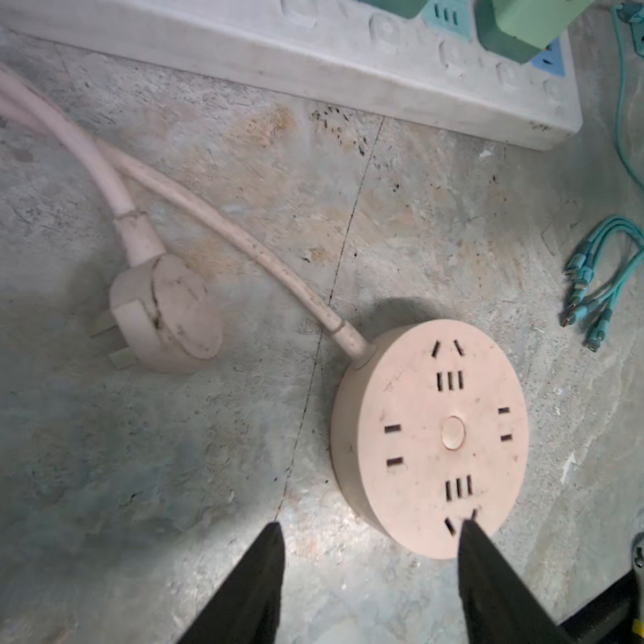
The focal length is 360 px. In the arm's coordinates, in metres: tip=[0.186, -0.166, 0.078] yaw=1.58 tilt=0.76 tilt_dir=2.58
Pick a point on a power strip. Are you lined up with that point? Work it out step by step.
Power strip: pixel (338, 52)
Going straight down, the gripper lands at: (290, 480)
Gap right in the image ~ 0.006 m
Gap up in the image ~ 0.173 m
Image right, in the arm's axes = (cos(yaw), sin(yaw)) = (cos(1.58), sin(1.58)) = (-0.009, 1.000)
Image up, in the arm's axes = (-sin(yaw), cos(yaw)) = (-1.000, -0.009)
Move = gap right * image right + gap up * image up = 0.006 * (-0.009, 1.000) + 0.173 * (-1.000, -0.009) = (-0.173, 0.004) m
Target = tip + move = (0.186, -0.166) + (-0.173, 0.004) = (0.013, -0.162) m
Length of the move = sqrt((-0.173)**2 + 0.004**2) = 0.173 m
Lined up (within 0.02 m)? 0.173 >= 0.02, so no
